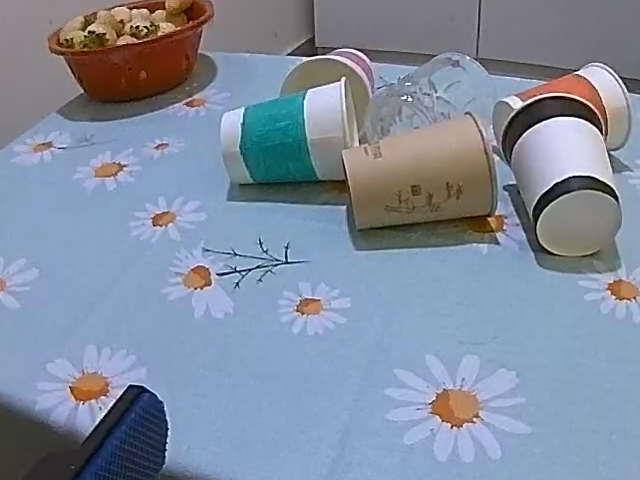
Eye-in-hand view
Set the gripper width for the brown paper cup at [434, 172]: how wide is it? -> 0.056 metres
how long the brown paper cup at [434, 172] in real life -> 0.087 metres
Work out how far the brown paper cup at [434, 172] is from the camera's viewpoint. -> 0.365 metres
